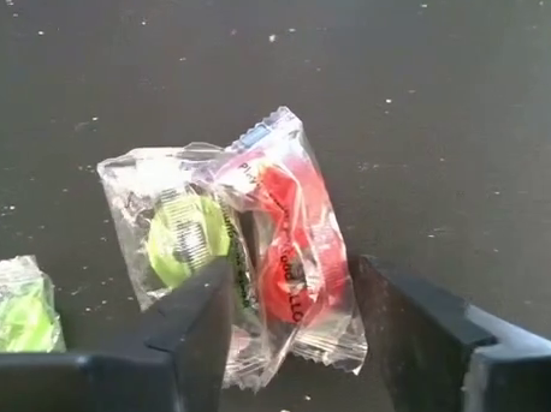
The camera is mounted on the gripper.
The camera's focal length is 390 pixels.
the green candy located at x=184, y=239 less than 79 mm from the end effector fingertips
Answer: Yes
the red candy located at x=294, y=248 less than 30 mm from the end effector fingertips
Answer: Yes
